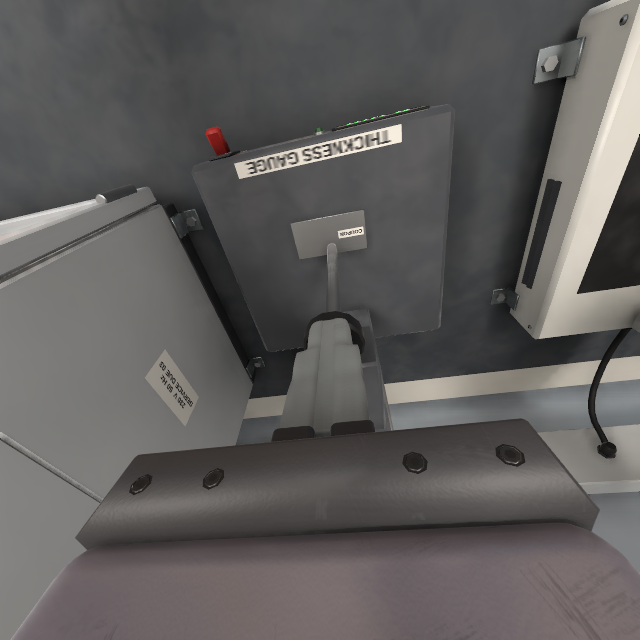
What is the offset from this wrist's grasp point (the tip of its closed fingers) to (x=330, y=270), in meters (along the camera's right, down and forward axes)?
(0.001, -0.053, 0.075)

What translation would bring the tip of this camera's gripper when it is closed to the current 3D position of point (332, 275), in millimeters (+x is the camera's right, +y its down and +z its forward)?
(3, -48, 67)

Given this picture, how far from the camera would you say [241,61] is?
0.876 ft

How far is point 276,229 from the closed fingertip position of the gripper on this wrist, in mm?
179

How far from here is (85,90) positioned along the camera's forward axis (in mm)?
283

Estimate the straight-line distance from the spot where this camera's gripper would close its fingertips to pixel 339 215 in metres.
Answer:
0.17

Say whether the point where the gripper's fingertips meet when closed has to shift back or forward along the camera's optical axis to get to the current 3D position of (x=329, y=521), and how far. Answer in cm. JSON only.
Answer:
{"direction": "back", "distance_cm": 10.5}

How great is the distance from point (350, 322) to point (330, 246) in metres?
0.14

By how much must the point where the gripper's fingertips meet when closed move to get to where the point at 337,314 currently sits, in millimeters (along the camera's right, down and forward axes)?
(3, -15, 1)

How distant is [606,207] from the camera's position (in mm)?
266

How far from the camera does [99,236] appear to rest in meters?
0.23

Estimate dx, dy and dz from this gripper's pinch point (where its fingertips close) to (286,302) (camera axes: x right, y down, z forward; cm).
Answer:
(-4.9, -3.4, 18.7)

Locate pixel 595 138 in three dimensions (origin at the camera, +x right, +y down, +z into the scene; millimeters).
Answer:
(239, -157, 239)

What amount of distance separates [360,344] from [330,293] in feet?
0.18

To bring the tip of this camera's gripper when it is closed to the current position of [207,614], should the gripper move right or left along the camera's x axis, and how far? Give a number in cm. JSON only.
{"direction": "left", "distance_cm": 2.3}

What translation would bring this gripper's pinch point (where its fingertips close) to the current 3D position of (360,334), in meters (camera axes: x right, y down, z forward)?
(0.015, -0.004, 0.000)

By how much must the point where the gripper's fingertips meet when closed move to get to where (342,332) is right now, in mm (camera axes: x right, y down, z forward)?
(3, -6, -23)

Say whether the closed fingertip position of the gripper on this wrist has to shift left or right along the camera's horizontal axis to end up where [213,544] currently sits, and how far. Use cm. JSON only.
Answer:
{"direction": "left", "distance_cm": 2.6}

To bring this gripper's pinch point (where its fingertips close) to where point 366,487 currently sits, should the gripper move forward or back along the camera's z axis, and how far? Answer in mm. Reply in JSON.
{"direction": "back", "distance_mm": 100}
